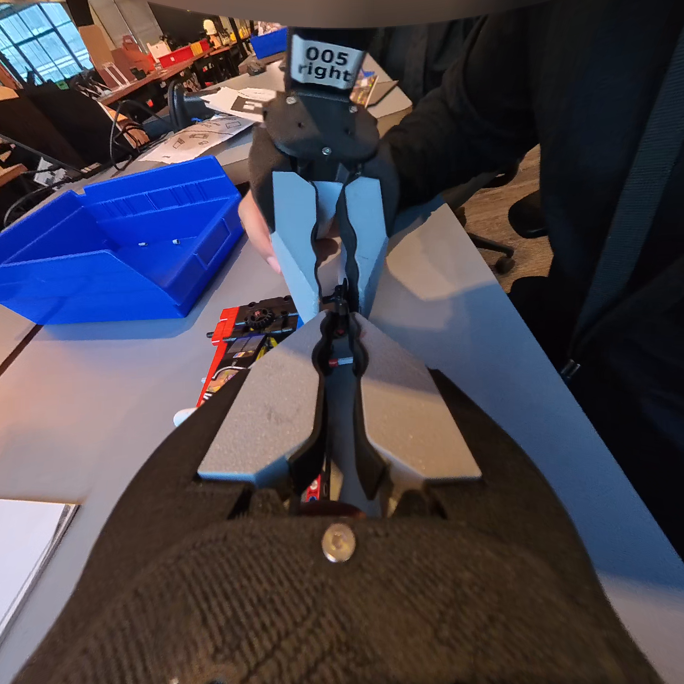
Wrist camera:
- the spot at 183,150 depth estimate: 49.4 cm
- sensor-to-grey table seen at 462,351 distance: 22.1 cm
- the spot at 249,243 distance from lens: 41.7 cm
